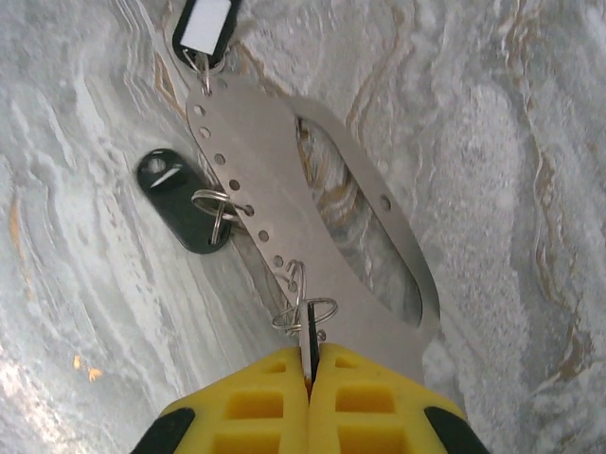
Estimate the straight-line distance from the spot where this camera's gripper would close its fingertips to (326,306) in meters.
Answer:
0.068

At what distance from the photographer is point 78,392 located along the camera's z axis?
138mm

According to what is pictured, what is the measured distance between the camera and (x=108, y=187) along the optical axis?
148 millimetres

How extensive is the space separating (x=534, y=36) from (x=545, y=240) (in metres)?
0.121

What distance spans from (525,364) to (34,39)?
0.271 metres

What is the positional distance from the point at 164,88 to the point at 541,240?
0.207 meters

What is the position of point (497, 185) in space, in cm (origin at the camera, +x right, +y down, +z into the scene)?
(10.4, -2.2, 19.8)

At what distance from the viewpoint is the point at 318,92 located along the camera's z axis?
17.7 cm

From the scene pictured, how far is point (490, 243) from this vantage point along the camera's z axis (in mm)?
193

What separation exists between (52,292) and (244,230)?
7.7cm

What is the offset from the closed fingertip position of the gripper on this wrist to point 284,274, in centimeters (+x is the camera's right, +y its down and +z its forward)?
(-0.9, -1.5, 6.5)

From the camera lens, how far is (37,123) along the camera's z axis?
0.473 feet

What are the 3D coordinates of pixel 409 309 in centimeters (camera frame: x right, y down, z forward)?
(5.0, 4.0, 17.7)

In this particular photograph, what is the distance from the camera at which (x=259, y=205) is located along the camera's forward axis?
159mm

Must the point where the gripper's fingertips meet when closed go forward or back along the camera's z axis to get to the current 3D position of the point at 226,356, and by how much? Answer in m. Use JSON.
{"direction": "forward", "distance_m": 0.060}

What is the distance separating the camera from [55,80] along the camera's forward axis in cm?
14.7

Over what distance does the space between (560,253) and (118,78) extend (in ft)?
0.785

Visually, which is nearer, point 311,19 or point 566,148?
point 311,19

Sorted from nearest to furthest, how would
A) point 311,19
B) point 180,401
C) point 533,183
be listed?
1. point 180,401
2. point 311,19
3. point 533,183

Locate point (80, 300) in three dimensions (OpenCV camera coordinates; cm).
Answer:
(-8.6, 2.8, 14.2)

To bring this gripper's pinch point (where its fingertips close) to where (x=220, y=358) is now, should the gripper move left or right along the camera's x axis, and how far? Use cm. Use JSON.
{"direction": "left", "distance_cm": 3.6}

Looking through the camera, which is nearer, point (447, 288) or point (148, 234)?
point (148, 234)

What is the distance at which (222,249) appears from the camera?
158 millimetres

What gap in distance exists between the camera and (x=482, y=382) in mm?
183

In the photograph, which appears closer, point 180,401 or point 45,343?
point 180,401

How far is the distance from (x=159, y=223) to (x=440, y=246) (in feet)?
0.435

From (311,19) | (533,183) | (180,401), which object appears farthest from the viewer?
(533,183)
